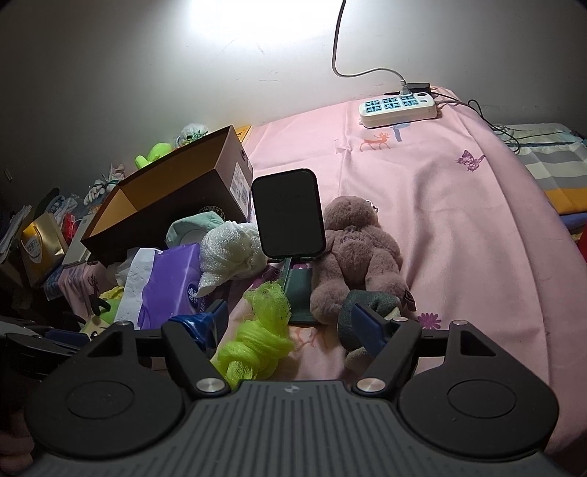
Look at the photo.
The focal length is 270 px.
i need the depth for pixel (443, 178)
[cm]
approximately 35.6 centimeters
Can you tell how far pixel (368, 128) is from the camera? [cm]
approximately 54.6 centimeters
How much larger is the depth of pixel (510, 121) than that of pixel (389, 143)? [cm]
approximately 13.3 centimeters
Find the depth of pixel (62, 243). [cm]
approximately 74.0 centimeters
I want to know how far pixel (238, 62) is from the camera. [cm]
approximately 63.8 centimeters
